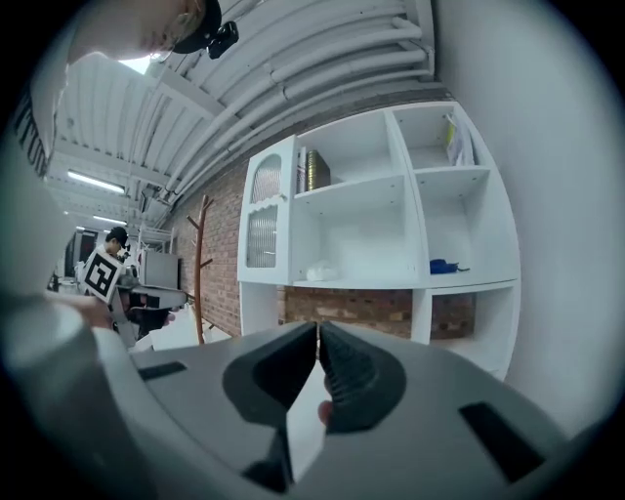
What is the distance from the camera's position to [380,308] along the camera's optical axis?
0.629 metres

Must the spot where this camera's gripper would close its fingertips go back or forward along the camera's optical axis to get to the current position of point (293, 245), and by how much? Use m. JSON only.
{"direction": "forward", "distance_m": 0.413}

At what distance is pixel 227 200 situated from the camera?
134.5 centimetres

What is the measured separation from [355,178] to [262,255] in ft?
1.870

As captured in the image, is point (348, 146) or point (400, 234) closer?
point (400, 234)

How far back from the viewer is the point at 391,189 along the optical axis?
0.455m

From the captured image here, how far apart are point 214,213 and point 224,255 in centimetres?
58.3

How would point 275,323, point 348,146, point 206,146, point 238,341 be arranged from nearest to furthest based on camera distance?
point 238,341, point 348,146, point 275,323, point 206,146

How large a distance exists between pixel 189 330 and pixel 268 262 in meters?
1.247

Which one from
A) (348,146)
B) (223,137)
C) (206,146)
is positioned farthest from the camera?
(206,146)

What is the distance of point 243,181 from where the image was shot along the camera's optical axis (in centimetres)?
125.2

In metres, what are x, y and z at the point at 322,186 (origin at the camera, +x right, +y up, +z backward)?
(0.028, 0.268, -0.601)

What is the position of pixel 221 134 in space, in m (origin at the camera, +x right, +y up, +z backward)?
(-1.037, 1.252, -1.202)

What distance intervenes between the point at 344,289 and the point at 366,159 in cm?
67.2

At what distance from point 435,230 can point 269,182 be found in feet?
2.383

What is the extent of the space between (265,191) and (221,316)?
1.268 metres

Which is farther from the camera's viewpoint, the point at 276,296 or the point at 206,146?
the point at 206,146

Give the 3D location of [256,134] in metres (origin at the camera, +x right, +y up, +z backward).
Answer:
(-0.554, 1.062, -1.108)

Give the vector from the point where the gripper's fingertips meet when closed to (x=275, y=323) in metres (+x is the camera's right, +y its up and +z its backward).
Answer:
(-0.227, -0.384, -0.681)

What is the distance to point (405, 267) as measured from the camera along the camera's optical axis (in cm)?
53.6

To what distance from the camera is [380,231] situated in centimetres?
60.5

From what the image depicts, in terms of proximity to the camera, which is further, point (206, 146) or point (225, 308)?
point (206, 146)

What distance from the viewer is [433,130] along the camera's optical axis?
430 mm

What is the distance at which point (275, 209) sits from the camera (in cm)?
55.1

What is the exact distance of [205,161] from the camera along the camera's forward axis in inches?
52.96

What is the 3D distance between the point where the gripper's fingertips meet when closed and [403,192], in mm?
490

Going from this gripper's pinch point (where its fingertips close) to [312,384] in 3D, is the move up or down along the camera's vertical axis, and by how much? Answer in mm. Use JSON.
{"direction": "down", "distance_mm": 514}
